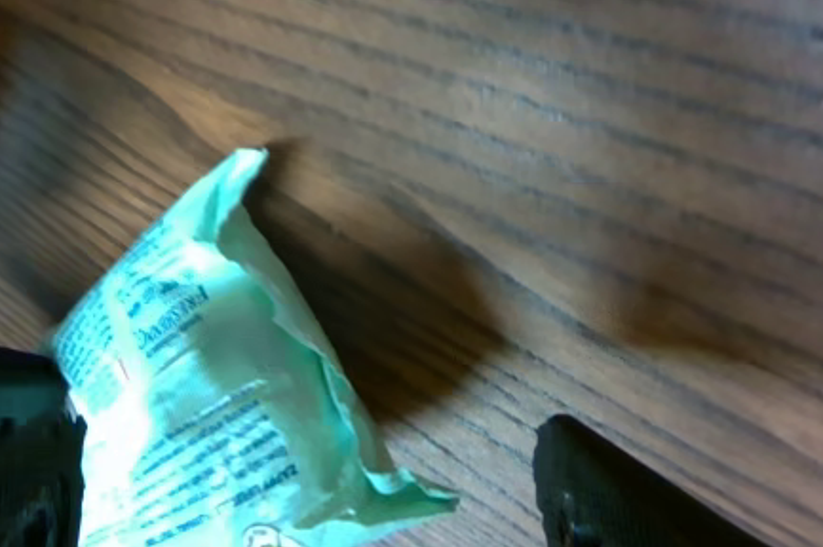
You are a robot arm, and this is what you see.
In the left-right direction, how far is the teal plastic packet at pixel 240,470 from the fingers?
left: 1.5 cm
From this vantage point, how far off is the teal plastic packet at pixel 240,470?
~11.3 cm
